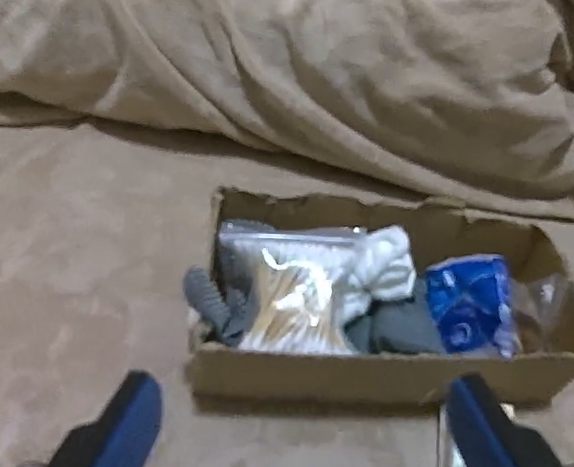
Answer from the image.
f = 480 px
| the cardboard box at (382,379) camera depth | 25.5 cm |
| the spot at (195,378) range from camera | 25.9 cm |
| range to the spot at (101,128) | 46.6 cm |
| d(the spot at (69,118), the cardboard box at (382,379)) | 40.9 cm |
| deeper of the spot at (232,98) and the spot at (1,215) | the spot at (232,98) |
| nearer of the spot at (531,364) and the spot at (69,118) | the spot at (531,364) |
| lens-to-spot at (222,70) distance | 41.7 cm |
